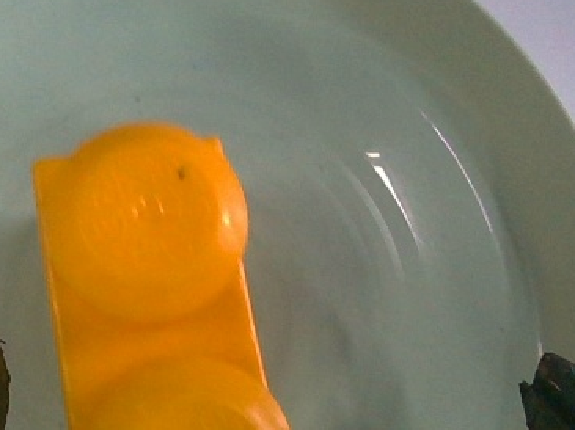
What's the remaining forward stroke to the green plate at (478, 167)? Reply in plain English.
The gripper's remaining advance to be level with the green plate at (478, 167) is 5.5 cm.
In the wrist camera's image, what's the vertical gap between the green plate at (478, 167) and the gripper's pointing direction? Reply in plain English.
The up/down offset of the green plate at (478, 167) from the tool axis, in the end effector's frame, is 1.4 cm up.
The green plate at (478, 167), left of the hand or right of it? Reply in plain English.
Compared with the jaws, the green plate at (478, 167) is off to the right.
